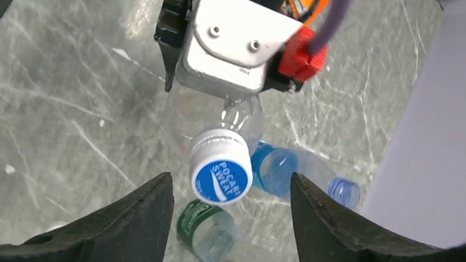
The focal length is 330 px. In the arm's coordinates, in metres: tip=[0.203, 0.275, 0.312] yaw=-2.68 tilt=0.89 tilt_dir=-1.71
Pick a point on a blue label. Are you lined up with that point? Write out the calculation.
Blue label: at (222, 180)
Spot straight below the gripper: (221, 176)
Offset right in the picture: about 0.000 m
Offset up in the picture: about -0.001 m
Picture right, in the arm's axes = (cos(yaw), sin(yaw)) = (cos(-2.68), sin(-2.68)) = (-0.895, -0.445)
Picture up, in the arm's axes = (-sin(yaw), cos(yaw)) = (0.445, -0.895)
Move = offset right * picture right + offset up * picture up = 0.000 * (-0.895, -0.445) + (-0.001) * (0.445, -0.895) = (0.000, 0.001) m
Goal = tip + move = (0.203, 0.275) + (0.000, 0.001) = (0.203, 0.276) m
Length of the move = sqrt(0.000^2 + 0.001^2) = 0.001 m
Lined up (within 0.02 m)? 0.001 < 0.02, so yes
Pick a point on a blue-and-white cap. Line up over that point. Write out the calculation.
Blue-and-white cap: at (220, 160)
Spot straight below the gripper: (221, 176)
Offset right in the picture: about 0.000 m
Offset up in the picture: about 0.008 m
Picture right, in the arm's axes = (cos(yaw), sin(yaw)) = (cos(-2.68), sin(-2.68)) = (-0.895, -0.445)
Picture up, in the arm's axes = (-sin(yaw), cos(yaw)) = (0.445, -0.895)
Move = offset right * picture right + offset up * picture up = 0.000 * (-0.895, -0.445) + 0.008 * (0.445, -0.895) = (0.004, -0.007) m
Goal = tip + move = (0.203, 0.275) + (0.004, -0.007) = (0.207, 0.268) m
Length of the move = sqrt(0.004^2 + (-0.007)^2) = 0.008 m
Lined up to begin with (within 0.02 m)? 0.008 < 0.02, so yes
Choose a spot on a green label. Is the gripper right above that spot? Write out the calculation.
Green label: at (197, 211)
Spot straight below the gripper: (221, 176)
Offset right in the picture: about 0.100 m (measured parallel to the ground, though from here the point appears left of the landing spot)
Offset up in the picture: about -0.120 m
Picture right, in the arm's axes = (cos(yaw), sin(yaw)) = (cos(-2.68), sin(-2.68)) = (-0.895, -0.445)
Picture up, in the arm's axes = (-sin(yaw), cos(yaw)) = (0.445, -0.895)
Move = offset right * picture right + offset up * picture up = 0.100 * (-0.895, -0.445) + (-0.120) * (0.445, -0.895) = (-0.143, 0.063) m
Goal = tip + move = (0.203, 0.275) + (-0.143, 0.063) = (0.060, 0.338) m
Length of the move = sqrt((-0.143)^2 + 0.063^2) = 0.156 m
Lined up (within 0.02 m)? 0.156 >= 0.02, so no
